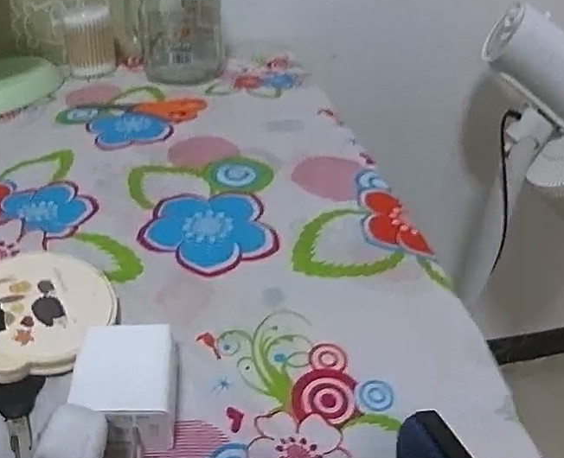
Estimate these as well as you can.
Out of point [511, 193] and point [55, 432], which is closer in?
Point [55, 432]
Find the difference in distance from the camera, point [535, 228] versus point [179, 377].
Roughly 73.2cm
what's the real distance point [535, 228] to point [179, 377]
Roughly 90.9cm
